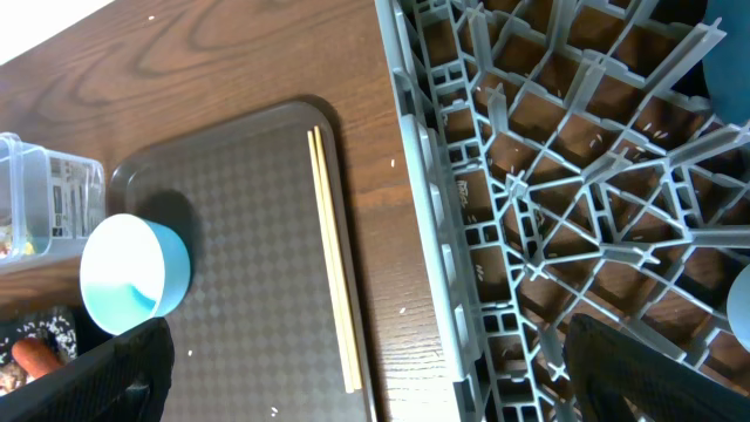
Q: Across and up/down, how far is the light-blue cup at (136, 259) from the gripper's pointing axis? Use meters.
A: left by 0.266 meters, then down by 0.157 meters
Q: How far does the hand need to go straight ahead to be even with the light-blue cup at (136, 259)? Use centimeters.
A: 28.9 centimeters
